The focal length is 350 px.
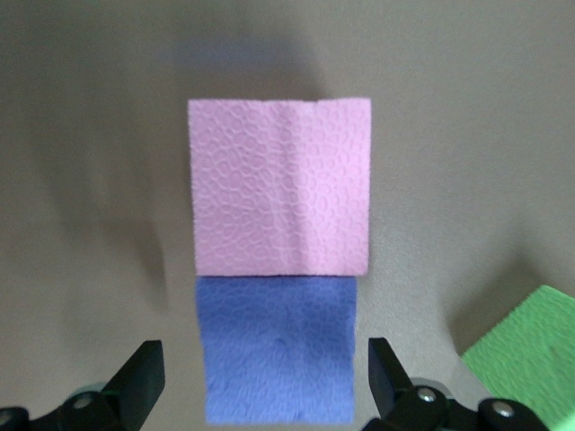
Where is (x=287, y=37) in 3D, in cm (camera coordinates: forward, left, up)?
(16.9, 0.1, 8.8)

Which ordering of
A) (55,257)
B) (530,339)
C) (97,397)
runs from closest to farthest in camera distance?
(97,397), (530,339), (55,257)

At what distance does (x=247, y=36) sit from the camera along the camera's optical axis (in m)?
0.169

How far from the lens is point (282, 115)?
11.4 centimetres

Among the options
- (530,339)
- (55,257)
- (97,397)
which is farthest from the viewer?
(55,257)

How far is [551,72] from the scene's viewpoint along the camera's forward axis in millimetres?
169

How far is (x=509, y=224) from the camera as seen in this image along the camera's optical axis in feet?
0.588

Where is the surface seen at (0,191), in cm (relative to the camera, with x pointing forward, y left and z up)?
(17.9, 15.0, 1.3)

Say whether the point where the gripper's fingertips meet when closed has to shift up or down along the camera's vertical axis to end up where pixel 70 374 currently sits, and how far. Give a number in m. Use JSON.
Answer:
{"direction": "down", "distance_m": 0.028}

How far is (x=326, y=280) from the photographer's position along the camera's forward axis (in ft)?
0.401

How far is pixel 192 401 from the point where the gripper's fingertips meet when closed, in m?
0.068

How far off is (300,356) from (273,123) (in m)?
0.083

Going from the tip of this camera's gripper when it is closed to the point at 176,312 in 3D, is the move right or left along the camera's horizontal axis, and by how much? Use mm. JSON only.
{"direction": "left", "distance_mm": 50}

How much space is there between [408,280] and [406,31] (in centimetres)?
12.5

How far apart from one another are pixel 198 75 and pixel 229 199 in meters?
0.087

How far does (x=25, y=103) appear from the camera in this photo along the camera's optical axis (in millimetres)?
174

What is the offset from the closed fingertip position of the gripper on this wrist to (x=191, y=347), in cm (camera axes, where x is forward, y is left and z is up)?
(2.5, 4.3, -1.2)

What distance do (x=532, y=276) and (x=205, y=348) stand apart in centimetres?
17.0

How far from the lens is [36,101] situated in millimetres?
174

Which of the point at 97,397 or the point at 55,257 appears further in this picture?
the point at 55,257

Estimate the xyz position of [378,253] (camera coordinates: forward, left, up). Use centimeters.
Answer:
(18.2, -4.7, -1.9)

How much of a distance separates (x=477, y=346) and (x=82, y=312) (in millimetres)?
213

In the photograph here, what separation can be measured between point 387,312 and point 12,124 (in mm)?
217

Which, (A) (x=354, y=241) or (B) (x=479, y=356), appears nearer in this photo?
(A) (x=354, y=241)

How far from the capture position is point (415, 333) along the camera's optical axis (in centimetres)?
18.7

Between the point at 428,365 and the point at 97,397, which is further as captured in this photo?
the point at 428,365

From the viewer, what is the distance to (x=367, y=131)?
11.3 centimetres
